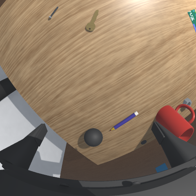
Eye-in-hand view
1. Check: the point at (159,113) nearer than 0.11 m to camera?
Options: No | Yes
No
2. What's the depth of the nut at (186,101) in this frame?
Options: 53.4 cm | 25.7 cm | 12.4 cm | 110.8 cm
25.7 cm
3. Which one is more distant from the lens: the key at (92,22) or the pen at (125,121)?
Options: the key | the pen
the pen
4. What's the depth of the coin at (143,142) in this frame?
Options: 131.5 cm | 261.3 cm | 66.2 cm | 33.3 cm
33.3 cm
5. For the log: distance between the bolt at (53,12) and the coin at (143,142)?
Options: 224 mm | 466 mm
466 mm
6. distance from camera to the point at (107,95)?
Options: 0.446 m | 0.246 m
0.246 m
